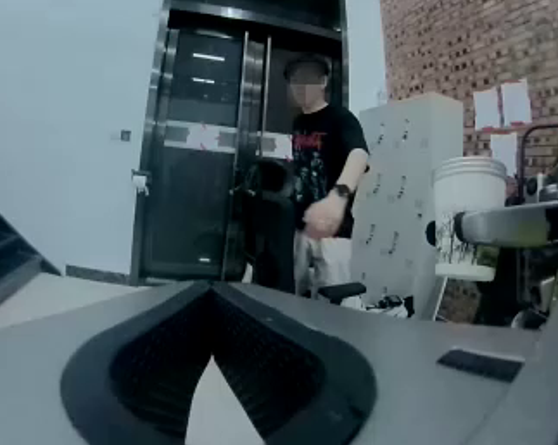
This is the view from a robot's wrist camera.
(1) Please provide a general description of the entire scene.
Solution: The photo shows an indoor space in which a person wearing a dark printed T-shirt and light-coloured trousers stands in front of dark glass doors. A pale wall is on the left, while a brick-patterned wall with papers attached, a light grey panel and a white container are on the right. Part of a dark gripper extends across a grey surface in the foreground.
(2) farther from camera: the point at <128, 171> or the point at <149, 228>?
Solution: point at <149, 228>
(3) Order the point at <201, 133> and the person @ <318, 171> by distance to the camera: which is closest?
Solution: person @ <318, 171>
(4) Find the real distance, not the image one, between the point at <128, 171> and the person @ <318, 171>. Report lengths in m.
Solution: 1.50
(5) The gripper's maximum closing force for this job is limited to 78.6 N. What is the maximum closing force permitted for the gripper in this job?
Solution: The maximum permitted closing force is 78.6 N.
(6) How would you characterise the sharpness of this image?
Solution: The image is rather soft, with little fine detail visible.
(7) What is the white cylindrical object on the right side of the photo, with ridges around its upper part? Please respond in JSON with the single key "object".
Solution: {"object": "bucket"}
